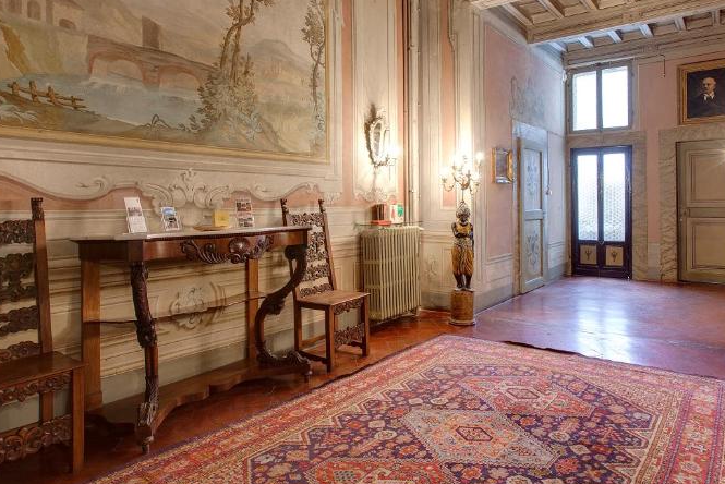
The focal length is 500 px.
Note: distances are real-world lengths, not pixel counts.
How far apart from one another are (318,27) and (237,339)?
262 cm

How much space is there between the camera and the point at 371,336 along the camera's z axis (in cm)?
462

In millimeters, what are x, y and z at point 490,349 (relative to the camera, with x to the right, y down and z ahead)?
(1037, 850, 3972)

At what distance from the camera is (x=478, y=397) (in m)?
3.01

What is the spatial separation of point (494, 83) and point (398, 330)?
328 centimetres

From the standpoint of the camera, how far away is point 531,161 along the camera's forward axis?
675cm

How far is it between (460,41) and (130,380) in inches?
172

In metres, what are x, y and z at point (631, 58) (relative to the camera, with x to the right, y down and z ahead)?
(4.36, -2.97, 7.46)

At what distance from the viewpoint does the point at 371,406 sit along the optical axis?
9.69ft

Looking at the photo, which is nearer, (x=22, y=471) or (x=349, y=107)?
(x=22, y=471)

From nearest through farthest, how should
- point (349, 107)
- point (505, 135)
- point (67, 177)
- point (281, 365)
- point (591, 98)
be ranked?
point (67, 177) < point (281, 365) < point (349, 107) < point (505, 135) < point (591, 98)

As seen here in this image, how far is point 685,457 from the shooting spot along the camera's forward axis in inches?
87.4

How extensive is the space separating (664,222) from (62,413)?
7.75 metres

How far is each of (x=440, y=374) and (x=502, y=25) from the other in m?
4.66

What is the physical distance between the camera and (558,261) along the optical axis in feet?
26.2

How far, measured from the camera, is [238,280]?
12.1ft

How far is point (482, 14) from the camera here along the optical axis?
5414 mm

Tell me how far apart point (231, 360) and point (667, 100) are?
7326 millimetres

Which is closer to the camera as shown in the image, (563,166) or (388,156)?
(388,156)

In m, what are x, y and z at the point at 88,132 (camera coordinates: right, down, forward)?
(-1.51, -0.62, 2.86)

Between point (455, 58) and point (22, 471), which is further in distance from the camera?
point (455, 58)

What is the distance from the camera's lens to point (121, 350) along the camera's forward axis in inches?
122

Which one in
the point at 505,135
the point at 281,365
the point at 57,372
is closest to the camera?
the point at 57,372
